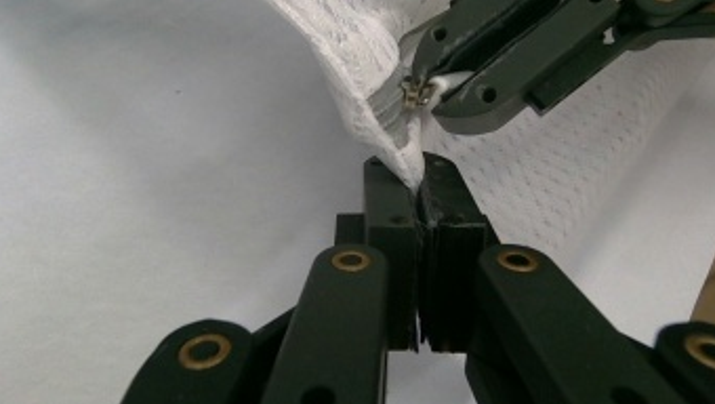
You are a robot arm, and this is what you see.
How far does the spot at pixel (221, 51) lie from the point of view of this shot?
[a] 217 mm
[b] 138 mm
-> [b] 138 mm
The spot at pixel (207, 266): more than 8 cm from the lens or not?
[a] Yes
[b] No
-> [a] Yes
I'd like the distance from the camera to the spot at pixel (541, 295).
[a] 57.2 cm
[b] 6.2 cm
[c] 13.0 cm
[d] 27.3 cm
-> [b] 6.2 cm
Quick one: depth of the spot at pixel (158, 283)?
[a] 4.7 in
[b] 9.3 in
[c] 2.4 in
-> [a] 4.7 in
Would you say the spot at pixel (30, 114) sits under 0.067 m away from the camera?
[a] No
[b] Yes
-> [a] No
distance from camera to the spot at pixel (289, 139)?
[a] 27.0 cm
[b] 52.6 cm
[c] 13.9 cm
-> [c] 13.9 cm
